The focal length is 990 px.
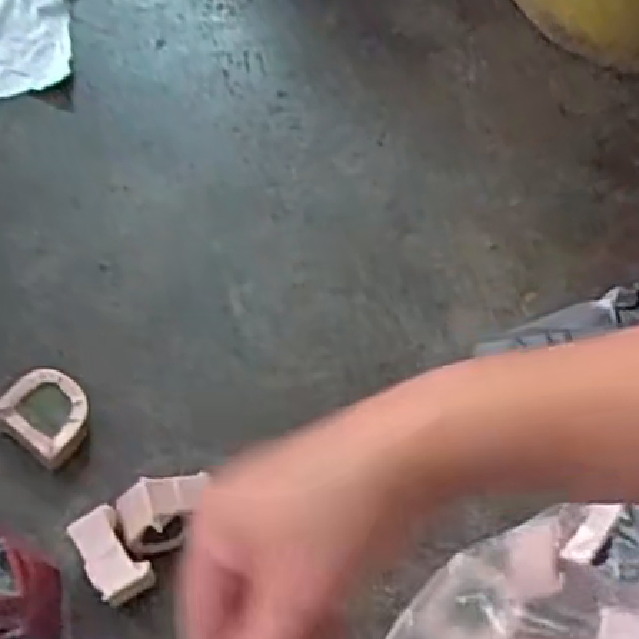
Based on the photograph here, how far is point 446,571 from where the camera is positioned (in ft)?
1.656

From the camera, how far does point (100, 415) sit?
58.2 cm

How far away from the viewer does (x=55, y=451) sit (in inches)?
21.65

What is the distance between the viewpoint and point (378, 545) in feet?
1.101

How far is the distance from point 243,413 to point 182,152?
0.191m

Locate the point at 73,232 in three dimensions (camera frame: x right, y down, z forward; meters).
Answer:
(-0.160, -0.057, 0.637)

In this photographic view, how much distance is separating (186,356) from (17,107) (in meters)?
0.220

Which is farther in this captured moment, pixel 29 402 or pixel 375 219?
pixel 375 219

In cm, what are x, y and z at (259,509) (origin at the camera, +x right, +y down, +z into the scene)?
(-2.0, 6.4, 33.4)

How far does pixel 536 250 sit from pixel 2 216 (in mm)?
350

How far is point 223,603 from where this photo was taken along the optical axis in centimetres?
35.4

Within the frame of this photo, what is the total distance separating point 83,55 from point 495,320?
335 mm

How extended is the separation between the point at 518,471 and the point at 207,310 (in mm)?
322

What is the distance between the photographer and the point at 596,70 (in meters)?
0.735

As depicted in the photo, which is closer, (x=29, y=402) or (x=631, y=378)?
(x=631, y=378)

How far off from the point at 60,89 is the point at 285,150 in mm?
160

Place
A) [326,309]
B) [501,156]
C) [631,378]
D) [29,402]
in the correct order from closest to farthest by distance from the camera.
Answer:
1. [631,378]
2. [29,402]
3. [326,309]
4. [501,156]

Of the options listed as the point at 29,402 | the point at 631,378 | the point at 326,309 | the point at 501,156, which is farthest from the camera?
the point at 501,156

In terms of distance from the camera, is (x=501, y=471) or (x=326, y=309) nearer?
(x=501, y=471)

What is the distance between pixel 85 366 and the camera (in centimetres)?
59.1

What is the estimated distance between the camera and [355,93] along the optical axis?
2.302ft

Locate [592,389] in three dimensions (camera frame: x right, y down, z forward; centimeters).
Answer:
(8.9, 2.3, 33.0)

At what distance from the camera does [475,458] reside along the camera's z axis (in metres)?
0.332
